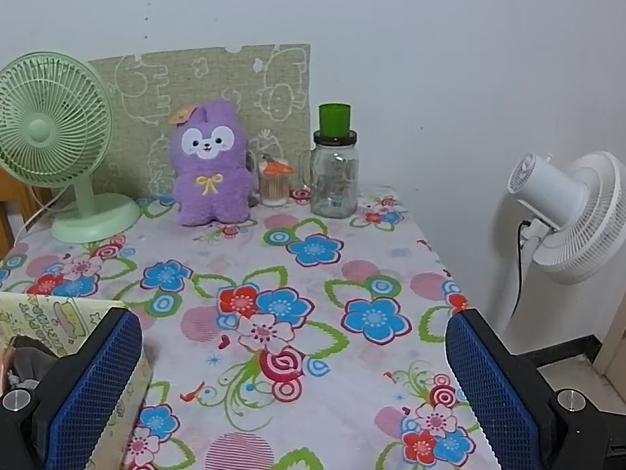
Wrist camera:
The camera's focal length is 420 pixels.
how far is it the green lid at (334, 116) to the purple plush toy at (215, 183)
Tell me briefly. 8.8 inches
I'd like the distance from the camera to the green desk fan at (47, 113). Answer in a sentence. It's about 20.2 inches away.
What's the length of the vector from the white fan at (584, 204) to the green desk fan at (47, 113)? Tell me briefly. 37.5 inches or so.
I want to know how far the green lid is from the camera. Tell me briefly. Roughly 25.6 inches.
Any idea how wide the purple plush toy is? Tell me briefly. Around 5.0 inches, I'd say.
